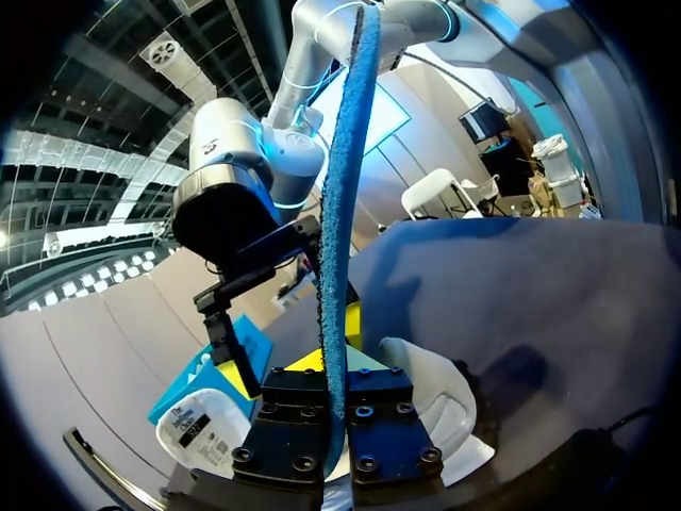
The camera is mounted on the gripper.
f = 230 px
How much larger is the depth of pixel x=230, y=81 than that of pixel x=205, y=161? Use meters. Digits only.
Answer:
3.53
Please tell me the depth of pixel x=477, y=421 as seen from the camera. Use meters. Digits only.
Answer:
0.12
Which has more distance from the camera: pixel x=487, y=291 or pixel x=495, y=136?
Answer:
pixel x=495, y=136
Where along the depth axis is pixel x=493, y=146, counting from the camera? Use meters. Digits only.
Answer:
1.78
What's the z-distance of pixel x=190, y=106 from the camera? Use meters. Digits only.
Answer:
3.38
How long would a straight line from pixel x=493, y=146 to pixel x=487, y=291 be? Use meters. Digits only.
Answer:
2.49
